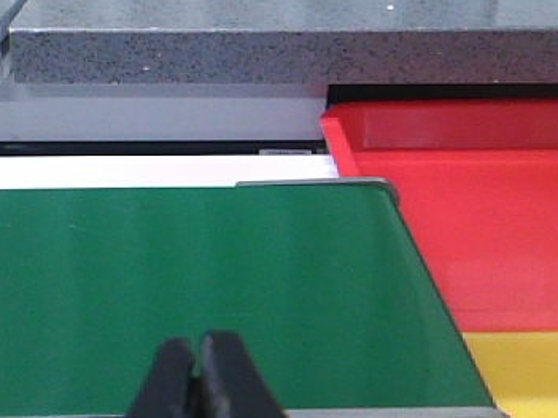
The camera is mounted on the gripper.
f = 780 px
**In an upside-down mirrored copy of this picture, flipped only top to bottom, which half holds the part of the red plastic tray at 555,213: right or left?
A) left
B) right**
B)

**Would you need to add to the red plastic tray at 555,213's x-coordinate to reach the centre's x?
A) yes
B) no**
B)

